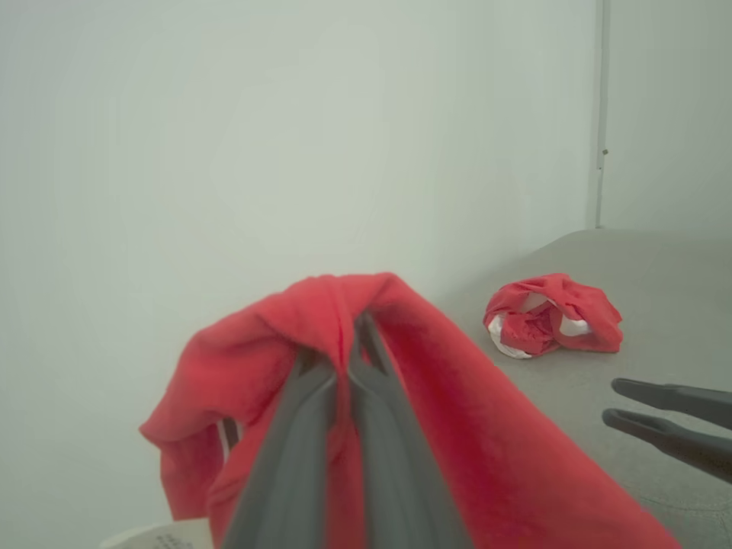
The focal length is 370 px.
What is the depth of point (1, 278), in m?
0.44
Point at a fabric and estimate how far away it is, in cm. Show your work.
Location: (549, 313)
Opposite edges: (549, 274), (554, 349)
Span in pixels = √((554 − 549)² + (349 − 274)²) = 75 px
Actual span ≈ 11.3 cm
Depth = focal length × actual span ÷ span in pixels = 370 × 11.3 ÷ 75 = 55.7 cm
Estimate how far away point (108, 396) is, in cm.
54.3
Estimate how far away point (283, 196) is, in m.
0.67
